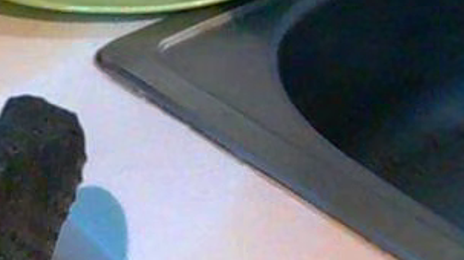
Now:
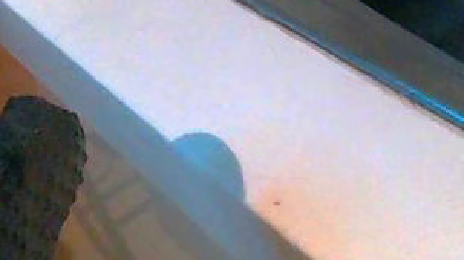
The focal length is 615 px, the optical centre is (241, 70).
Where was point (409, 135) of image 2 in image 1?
out of view
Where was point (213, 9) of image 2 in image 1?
[191, 151]
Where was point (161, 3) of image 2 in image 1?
[140, 144]
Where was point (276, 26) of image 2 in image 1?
[251, 170]
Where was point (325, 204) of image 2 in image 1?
out of view
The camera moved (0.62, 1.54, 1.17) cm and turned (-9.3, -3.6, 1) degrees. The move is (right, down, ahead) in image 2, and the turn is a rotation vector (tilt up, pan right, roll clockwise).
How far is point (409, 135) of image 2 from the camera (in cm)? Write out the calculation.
In image 1: out of view, so can't triangulate
Depth ~ 18.5 cm
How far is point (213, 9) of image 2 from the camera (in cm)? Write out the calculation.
In image 1: (191, 151)
Lens distortion: small
Without the rotation = (191, 151) rotated by (9.3, 3.6, -1) degrees = (231, 51)
Shift in y = 51 - 9 = 42 px
Pixels from centre = 51 - 70 = -19 px
Depth = (focal length * move down - pixels from centre * move ahead) / shift = (615 * 1.54 - (-19) * 1.17) / 42 = (947.1 - (-22.23)) / 42 = 969.33 / 42 = 23.1 cm
